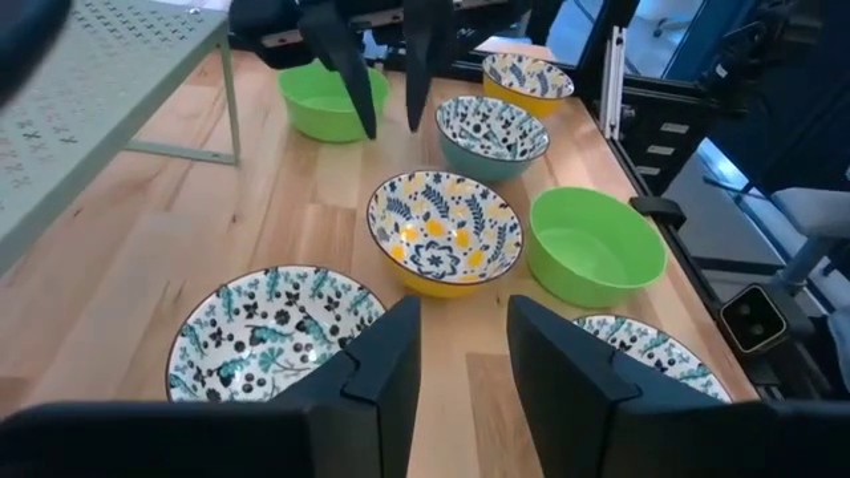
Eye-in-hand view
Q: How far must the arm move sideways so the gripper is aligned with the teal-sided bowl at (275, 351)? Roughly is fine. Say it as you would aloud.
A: Eleven centimetres to the left
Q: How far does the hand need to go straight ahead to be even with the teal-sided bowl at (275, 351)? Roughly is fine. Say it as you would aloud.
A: Fourteen centimetres
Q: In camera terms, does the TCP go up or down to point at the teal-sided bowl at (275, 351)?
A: Down
